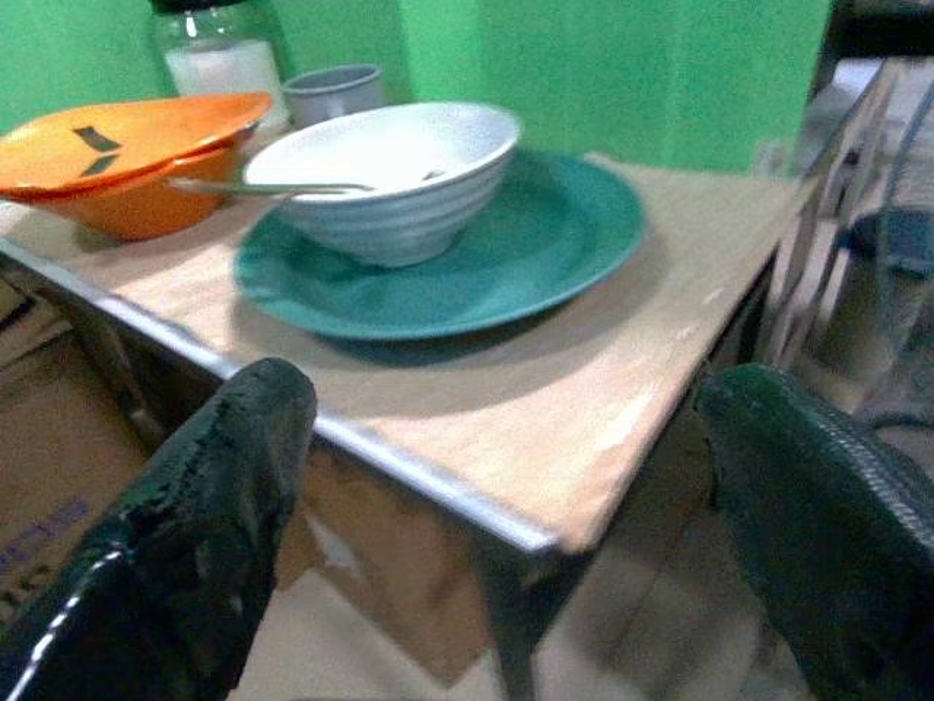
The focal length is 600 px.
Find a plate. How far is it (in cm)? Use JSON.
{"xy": [482, 249], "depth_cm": 34.7}
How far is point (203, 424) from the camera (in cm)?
7.3
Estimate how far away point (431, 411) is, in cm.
25.0
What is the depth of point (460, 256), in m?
0.344
